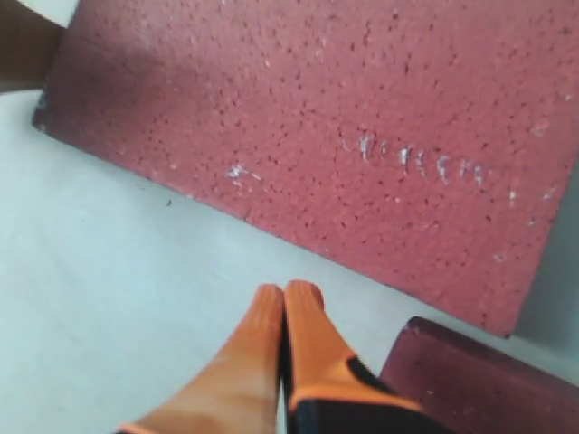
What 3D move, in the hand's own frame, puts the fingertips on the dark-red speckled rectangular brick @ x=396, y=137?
right 39 millimeters, then up 37 millimeters, then forward 50 millimeters

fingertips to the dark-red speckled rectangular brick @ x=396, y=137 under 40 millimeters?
nope

